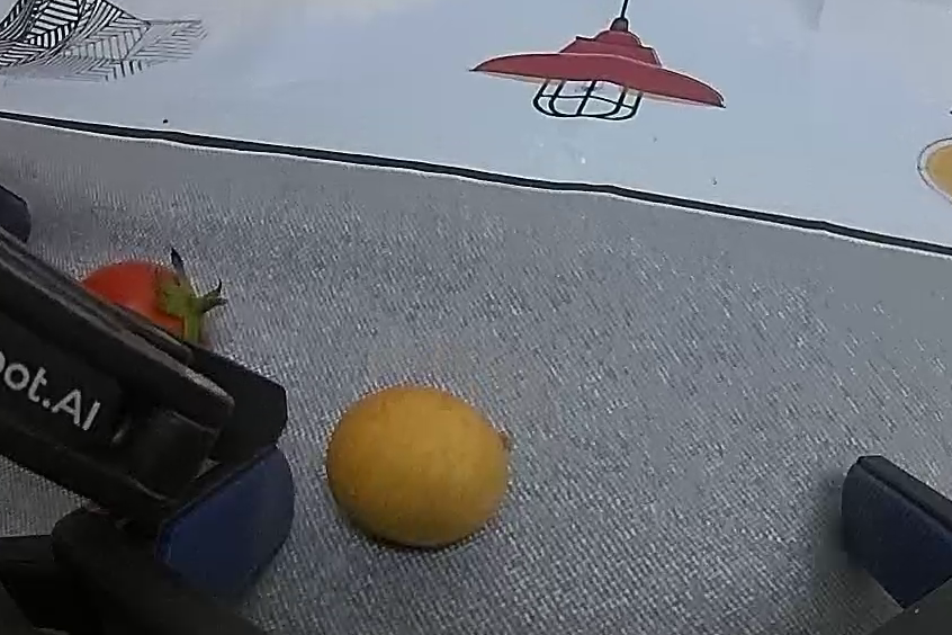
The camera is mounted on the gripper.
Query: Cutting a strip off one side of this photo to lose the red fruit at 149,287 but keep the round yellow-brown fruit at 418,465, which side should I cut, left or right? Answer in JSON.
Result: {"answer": "left"}
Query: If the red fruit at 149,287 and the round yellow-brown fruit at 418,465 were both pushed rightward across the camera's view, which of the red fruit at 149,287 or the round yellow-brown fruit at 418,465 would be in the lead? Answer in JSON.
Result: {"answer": "the round yellow-brown fruit"}
